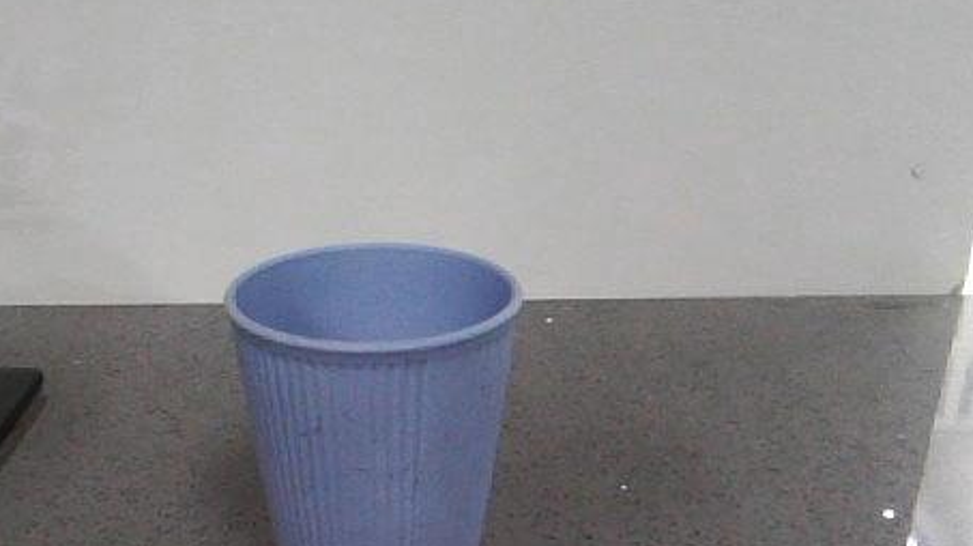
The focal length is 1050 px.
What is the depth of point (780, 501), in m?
0.379
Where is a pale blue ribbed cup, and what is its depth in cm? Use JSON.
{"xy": [374, 347], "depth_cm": 25.2}
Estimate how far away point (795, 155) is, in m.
0.528
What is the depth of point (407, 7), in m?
0.511
